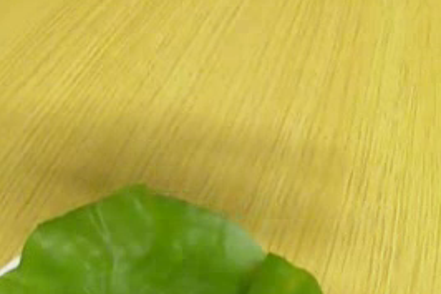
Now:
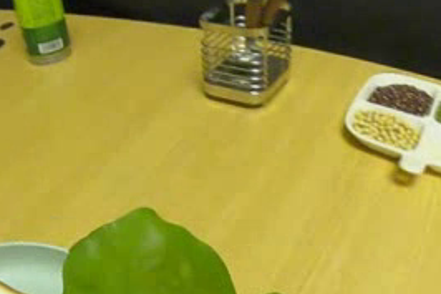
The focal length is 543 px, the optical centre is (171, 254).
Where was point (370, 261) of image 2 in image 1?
[186, 1]
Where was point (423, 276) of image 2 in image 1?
[257, 14]
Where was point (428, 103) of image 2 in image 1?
out of view
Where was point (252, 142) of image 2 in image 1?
out of view
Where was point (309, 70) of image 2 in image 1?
out of view
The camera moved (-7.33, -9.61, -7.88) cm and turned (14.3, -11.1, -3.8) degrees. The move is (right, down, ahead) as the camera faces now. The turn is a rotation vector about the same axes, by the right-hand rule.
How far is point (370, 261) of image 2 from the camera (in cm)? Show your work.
Match in image 1: (186, 1)
Lens distortion: too large to triangulate
Depth: about 38.5 cm
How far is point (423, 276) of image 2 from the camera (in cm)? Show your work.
Match in image 1: (257, 14)
Lens distortion: too large to triangulate
Depth: about 36.7 cm
